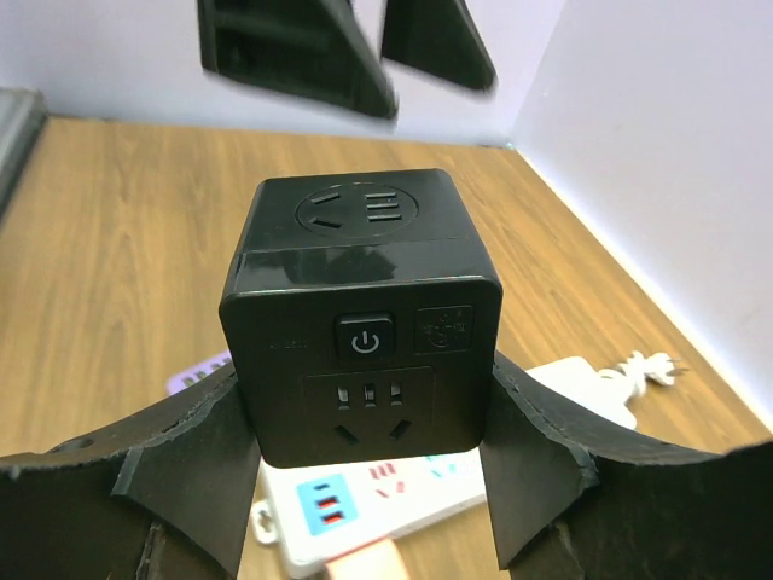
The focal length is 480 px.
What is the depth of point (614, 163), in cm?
65.7
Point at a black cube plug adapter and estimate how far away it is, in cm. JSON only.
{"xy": [362, 326], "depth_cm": 10.0}
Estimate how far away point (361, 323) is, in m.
0.100
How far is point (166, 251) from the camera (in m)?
0.468
